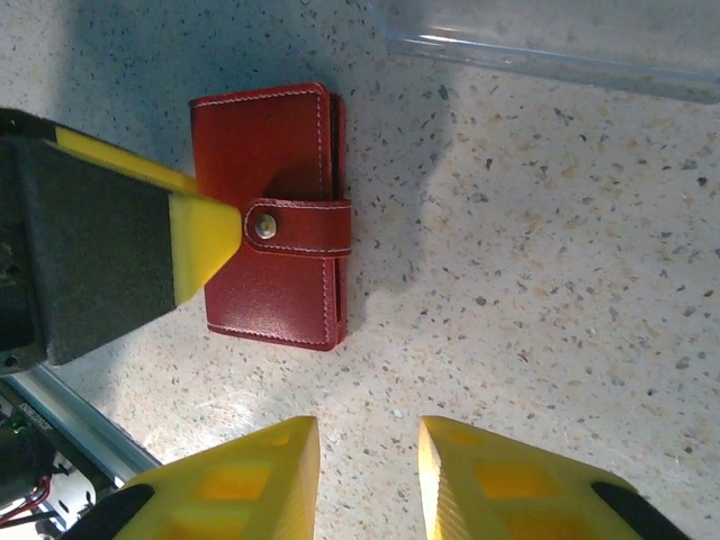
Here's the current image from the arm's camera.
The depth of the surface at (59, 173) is 10.7 cm.
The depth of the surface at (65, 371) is 33.8 cm.
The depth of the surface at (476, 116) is 14.8 cm.
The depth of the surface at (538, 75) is 13.6 cm.
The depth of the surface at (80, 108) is 26.4 cm.
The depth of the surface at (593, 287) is 14.0 cm.
